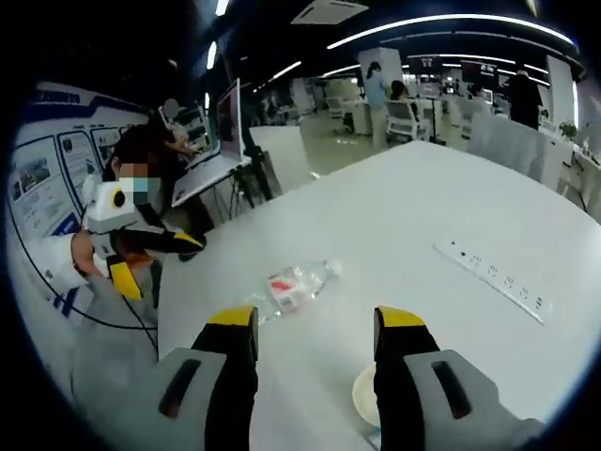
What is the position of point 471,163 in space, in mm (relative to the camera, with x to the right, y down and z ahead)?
(612, -209, 554)

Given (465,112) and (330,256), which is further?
(465,112)

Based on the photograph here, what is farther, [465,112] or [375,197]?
[465,112]

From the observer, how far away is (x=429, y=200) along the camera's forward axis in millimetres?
441

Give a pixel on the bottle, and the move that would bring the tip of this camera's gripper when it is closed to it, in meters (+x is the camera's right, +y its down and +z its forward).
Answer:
[293,287], offset (-0.037, 0.042, 0.144)

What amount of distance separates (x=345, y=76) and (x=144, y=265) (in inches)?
221.21

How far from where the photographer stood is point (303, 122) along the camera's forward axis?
5085 millimetres

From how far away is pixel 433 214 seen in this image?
397 millimetres

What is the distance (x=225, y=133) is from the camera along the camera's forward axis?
618 mm

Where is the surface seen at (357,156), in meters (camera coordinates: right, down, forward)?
(0.730, -0.990, 2.998)

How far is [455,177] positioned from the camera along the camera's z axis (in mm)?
505

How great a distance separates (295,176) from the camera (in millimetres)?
2105

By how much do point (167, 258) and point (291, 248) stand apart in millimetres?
407

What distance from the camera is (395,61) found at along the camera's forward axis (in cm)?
337.6

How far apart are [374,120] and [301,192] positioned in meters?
3.232

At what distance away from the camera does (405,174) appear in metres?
0.583

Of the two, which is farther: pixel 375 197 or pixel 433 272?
pixel 375 197

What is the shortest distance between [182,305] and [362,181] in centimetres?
59.3
